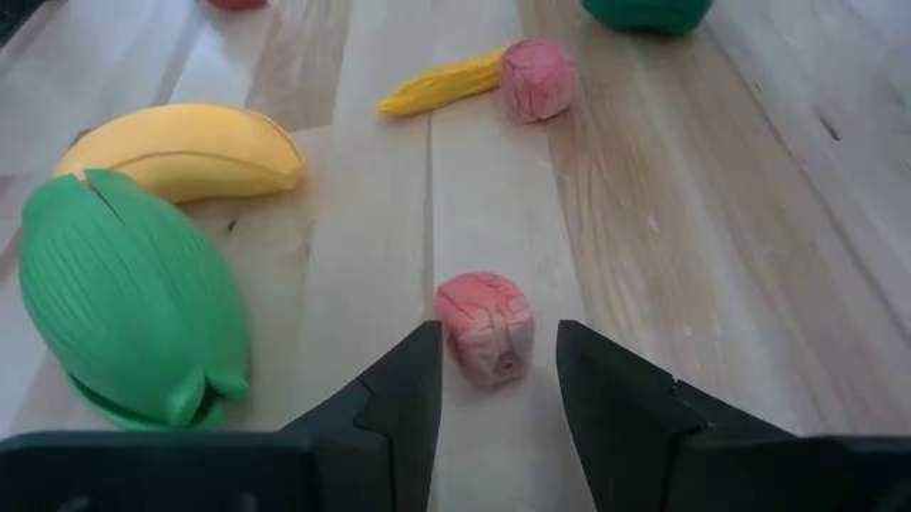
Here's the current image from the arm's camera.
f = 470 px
the banana at (x=185, y=150) or the green pod at (x=128, y=299) in front - the green pod
the banana at (x=185, y=150) long side - 8.2 cm
the banana at (x=185, y=150) width, estimated - 3.4 cm
Distance (the banana at (x=185, y=150), the green pod at (x=128, y=299)) - 6.9 cm
